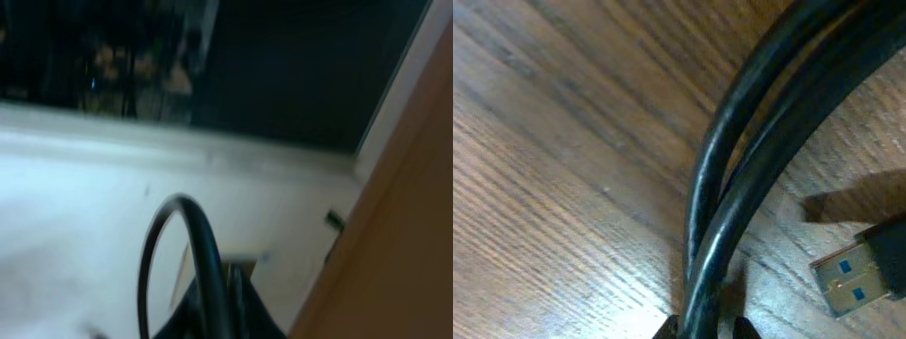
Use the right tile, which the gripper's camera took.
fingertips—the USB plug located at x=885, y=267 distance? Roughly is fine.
5 centimeters
